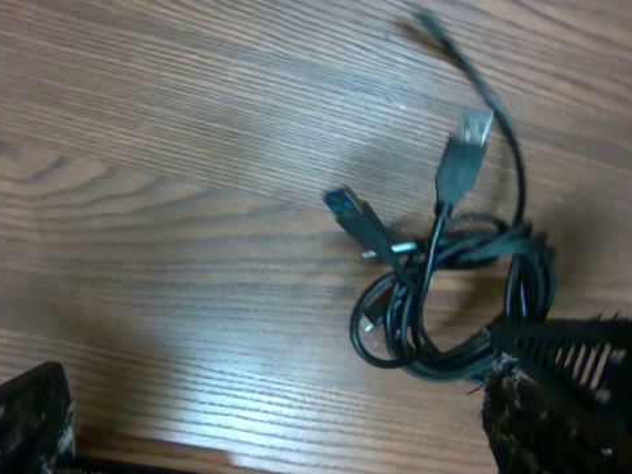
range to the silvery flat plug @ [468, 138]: 292 mm.
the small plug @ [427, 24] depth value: 277 mm.
